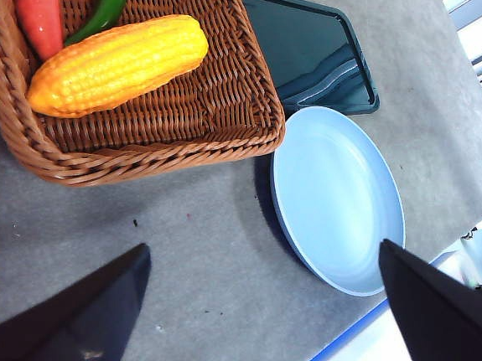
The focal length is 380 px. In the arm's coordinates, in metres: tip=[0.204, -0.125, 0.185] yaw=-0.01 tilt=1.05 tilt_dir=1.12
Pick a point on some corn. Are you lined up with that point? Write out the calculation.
Corn: at (122, 63)
Spot straight below the gripper: (109, 322)
Gap right in the picture ≈ -0.041 m, after correcting for the viewing angle (in raw pixels, the point is right of the landing spot)
Gap up in the picture ≈ 0.145 m
Picture right, in the arm's axes = (cos(yaw), sin(yaw)) = (cos(-0.01), sin(-0.01)) = (1.000, -0.010)
Picture up, in the arm's axes = (-sin(yaw), cos(yaw)) = (0.010, 1.000)
Move = gap right × picture right + gap up × picture up = -0.041 × (1.000, -0.010) + 0.145 × (0.010, 1.000) = (-0.040, 0.145) m
New position = tip + move = (0.204, -0.125) + (-0.040, 0.145) = (0.164, 0.020) m
Distance to move = √((-0.040)² + 0.145²) = 0.150 m
Lined up (within 0.02 m)? 0.150 ≥ 0.02, so no
